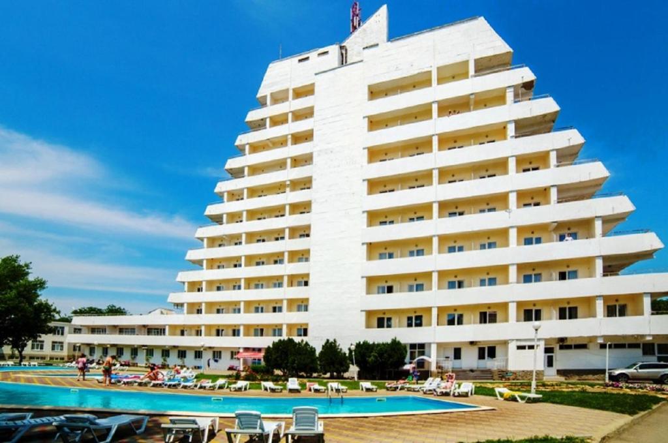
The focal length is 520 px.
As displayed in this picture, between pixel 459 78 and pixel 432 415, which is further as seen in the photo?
pixel 459 78

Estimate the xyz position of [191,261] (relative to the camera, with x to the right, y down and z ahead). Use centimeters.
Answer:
(-1670, 466, 6131)

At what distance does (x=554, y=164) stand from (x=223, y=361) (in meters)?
37.2

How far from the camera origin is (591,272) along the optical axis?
38.0 m

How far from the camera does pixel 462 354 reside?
41.3 m

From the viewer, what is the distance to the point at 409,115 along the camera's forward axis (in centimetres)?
4850

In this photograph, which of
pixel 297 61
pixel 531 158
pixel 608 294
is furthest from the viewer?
pixel 297 61

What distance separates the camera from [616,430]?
556 inches

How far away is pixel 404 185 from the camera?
47250mm

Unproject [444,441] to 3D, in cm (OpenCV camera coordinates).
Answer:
(263, 523, 1246)

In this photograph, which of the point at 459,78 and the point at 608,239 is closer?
the point at 608,239

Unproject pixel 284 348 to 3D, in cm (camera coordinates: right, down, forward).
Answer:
(-386, 978, 4044)

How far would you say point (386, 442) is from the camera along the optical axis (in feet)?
39.9

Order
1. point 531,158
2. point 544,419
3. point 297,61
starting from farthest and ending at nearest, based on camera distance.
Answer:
1. point 297,61
2. point 531,158
3. point 544,419

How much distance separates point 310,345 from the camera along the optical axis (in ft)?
149

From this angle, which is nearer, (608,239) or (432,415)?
(432,415)

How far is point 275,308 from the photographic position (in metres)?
53.5

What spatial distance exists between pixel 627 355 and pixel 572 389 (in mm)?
11309

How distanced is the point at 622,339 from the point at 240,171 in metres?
42.8

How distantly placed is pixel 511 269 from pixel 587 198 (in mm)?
9053

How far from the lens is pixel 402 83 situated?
48.8 meters

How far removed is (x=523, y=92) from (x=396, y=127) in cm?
1144

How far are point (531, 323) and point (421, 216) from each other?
505 inches
